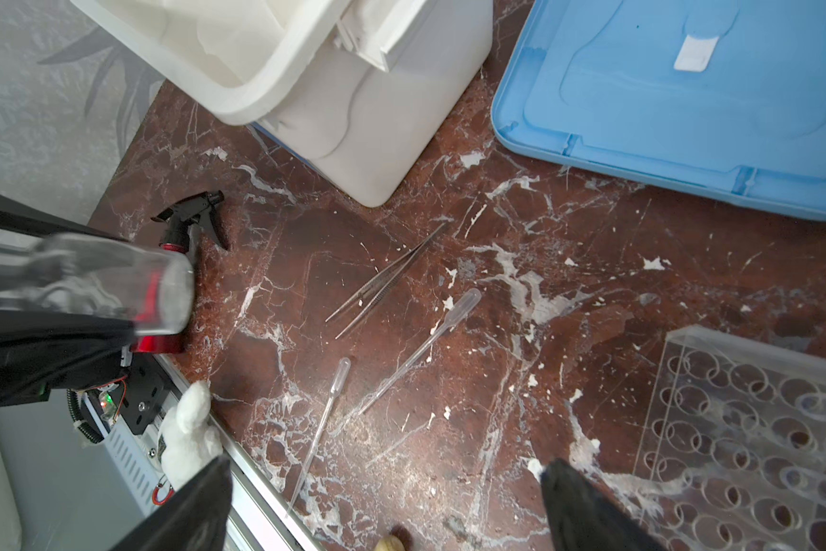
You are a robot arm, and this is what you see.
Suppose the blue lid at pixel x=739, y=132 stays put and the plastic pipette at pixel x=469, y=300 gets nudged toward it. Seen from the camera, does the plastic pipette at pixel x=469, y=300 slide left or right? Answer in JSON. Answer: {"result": "right"}
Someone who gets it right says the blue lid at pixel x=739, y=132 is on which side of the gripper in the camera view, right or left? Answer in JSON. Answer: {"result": "right"}
